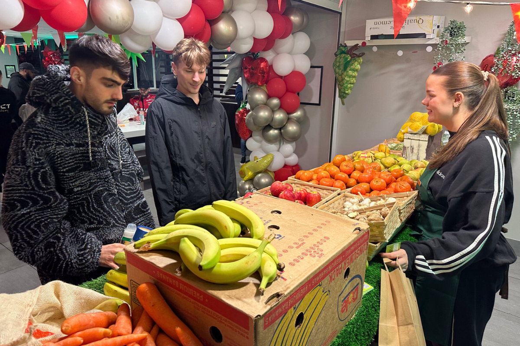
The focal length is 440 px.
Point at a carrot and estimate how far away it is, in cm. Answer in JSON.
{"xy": [88, 321], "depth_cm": 109.9}
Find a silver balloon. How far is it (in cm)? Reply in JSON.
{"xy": [223, 29], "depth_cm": 269.1}
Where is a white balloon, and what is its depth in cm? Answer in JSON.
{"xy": [168, 34], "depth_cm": 237.6}
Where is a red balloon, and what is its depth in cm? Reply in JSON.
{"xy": [192, 20], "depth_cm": 249.0}
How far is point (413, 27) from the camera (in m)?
3.124
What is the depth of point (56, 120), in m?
1.378
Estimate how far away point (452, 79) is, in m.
1.552
